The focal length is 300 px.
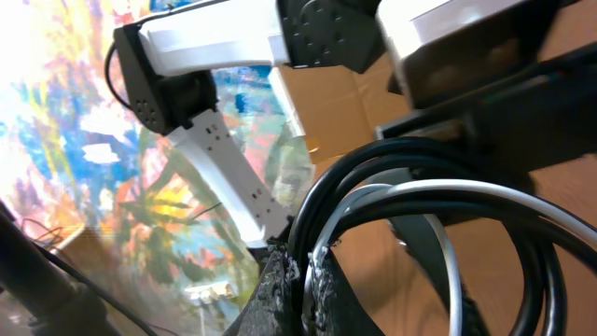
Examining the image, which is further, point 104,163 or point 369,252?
point 104,163

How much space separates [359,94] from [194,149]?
0.642 metres

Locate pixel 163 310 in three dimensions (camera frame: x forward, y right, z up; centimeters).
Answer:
(155.0, -68.1, -74.4)

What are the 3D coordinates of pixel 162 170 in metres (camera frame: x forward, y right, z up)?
(1.163, -0.512, -0.016)

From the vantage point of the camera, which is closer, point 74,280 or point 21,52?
point 74,280

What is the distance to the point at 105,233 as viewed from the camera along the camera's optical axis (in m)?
1.366

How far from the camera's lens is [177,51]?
0.961 ft

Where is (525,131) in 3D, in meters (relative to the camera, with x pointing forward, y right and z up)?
(0.125, 0.096, 0.015)

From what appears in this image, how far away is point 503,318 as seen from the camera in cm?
38.0

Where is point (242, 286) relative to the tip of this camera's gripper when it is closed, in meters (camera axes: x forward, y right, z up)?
(1.276, -0.243, -0.510)

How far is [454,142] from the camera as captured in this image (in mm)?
140

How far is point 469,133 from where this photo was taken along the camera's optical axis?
0.133 metres

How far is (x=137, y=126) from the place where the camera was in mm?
1101

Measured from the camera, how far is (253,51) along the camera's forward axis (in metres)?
0.249

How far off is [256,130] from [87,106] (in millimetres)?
644

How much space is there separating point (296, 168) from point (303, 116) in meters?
0.194

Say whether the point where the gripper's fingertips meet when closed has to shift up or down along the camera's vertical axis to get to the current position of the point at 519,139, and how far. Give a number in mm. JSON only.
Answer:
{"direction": "up", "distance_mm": 46}

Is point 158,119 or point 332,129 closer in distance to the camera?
point 158,119

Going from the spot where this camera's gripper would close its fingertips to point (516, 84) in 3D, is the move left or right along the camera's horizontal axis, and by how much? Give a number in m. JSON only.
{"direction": "right", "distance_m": 0.092}

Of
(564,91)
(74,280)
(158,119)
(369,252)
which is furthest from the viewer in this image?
(369,252)

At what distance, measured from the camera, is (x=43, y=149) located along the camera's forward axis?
1218 mm

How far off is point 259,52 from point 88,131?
1175 millimetres

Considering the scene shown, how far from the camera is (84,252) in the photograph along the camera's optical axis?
1.429 metres

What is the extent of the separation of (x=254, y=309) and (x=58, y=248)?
5.520 feet

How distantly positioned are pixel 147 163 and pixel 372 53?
3.765 ft

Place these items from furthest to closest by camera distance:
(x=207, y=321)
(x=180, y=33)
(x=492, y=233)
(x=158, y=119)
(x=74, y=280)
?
(x=207, y=321) → (x=492, y=233) → (x=158, y=119) → (x=180, y=33) → (x=74, y=280)

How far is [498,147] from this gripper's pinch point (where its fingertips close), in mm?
104
